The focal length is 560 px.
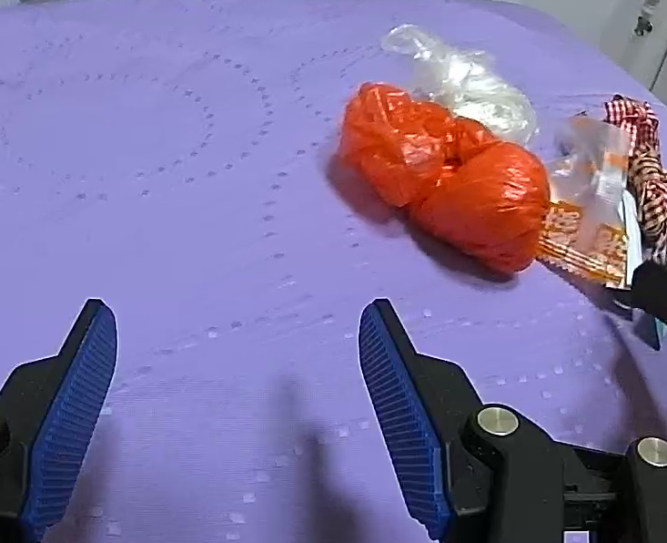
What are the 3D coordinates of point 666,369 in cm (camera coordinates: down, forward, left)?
(4.4, 19.6, -13.5)

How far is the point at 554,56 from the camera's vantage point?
36.3 cm

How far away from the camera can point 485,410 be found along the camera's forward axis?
8.8cm

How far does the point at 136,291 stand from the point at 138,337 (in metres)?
0.019

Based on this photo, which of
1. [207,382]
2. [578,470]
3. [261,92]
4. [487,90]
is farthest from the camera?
[261,92]

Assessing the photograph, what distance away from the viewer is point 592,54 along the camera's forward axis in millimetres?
389

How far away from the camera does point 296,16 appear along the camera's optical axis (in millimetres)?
340

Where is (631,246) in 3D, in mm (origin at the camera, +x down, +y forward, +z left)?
(-5, 214, -127)

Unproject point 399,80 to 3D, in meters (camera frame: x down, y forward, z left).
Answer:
(-0.105, 0.302, -0.039)

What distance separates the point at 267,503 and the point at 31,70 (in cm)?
25.1

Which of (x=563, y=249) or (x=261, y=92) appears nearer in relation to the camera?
(x=563, y=249)

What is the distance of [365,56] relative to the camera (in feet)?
1.030

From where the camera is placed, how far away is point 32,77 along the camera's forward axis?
0.833 ft

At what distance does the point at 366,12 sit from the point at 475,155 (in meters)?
0.211

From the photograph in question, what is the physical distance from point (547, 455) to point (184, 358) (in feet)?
0.394

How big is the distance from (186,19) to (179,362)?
0.793 feet

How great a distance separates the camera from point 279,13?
0.340 metres

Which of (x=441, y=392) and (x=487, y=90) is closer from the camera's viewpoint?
(x=441, y=392)

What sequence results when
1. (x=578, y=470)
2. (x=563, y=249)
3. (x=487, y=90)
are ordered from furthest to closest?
(x=487, y=90) > (x=563, y=249) > (x=578, y=470)

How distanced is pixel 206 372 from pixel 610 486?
122 millimetres

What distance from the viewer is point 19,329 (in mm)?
162

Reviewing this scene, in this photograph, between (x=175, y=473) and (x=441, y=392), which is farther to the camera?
(x=175, y=473)

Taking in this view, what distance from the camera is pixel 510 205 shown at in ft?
0.618
